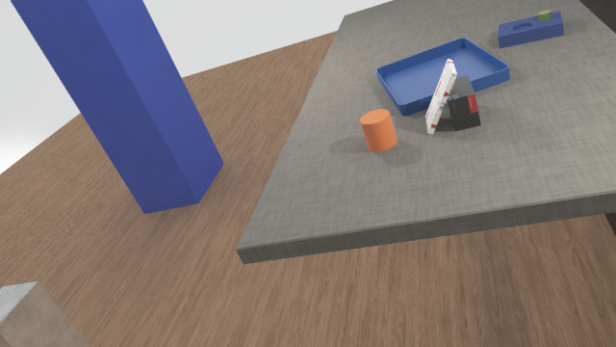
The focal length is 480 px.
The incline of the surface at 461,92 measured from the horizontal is 1 deg.
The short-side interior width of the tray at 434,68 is 18.8 cm.
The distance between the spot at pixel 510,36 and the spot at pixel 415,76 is 18.8 cm.
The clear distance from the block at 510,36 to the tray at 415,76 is 4.0 cm.
